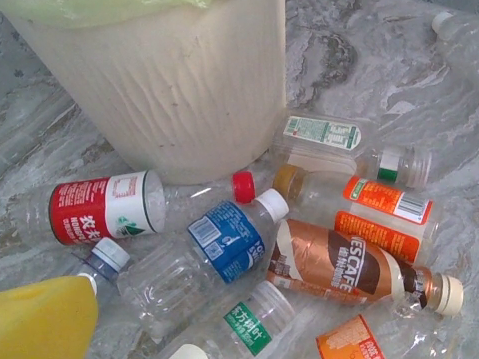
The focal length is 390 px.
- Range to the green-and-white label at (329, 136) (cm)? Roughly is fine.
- The green-and-white label at (329, 136) sits about 39 cm away.
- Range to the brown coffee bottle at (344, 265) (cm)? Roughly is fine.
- The brown coffee bottle at (344, 265) sits about 32 cm away.
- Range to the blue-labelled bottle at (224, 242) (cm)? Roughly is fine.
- The blue-labelled bottle at (224, 242) sits about 33 cm away.
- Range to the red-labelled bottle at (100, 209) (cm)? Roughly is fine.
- The red-labelled bottle at (100, 209) sits about 36 cm away.
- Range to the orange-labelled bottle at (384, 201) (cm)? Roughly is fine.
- The orange-labelled bottle at (384, 201) sits about 34 cm away.
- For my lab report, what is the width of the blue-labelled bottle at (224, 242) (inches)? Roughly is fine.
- Around 2 in, I'd say.
